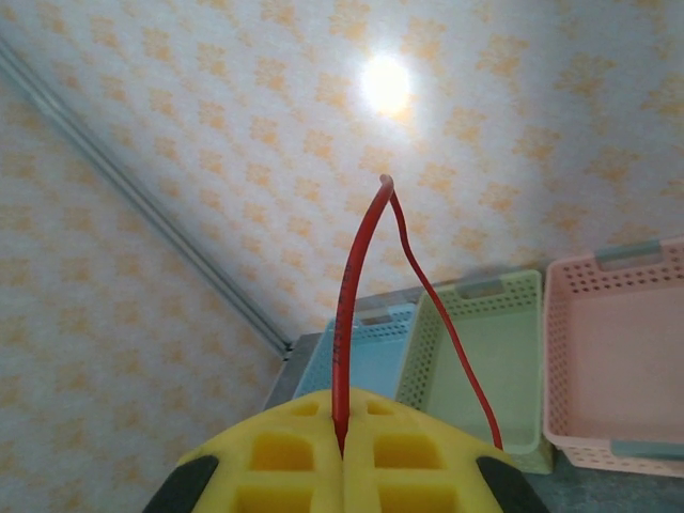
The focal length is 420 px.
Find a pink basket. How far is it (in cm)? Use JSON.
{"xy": [613, 323], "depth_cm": 60.0}
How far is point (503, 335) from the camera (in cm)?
69.6
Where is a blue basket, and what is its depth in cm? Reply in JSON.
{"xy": [378, 342], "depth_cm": 85.2}
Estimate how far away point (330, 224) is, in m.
0.76
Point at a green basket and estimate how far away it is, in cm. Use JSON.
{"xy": [495, 314], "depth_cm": 73.2}
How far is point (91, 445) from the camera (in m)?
0.71
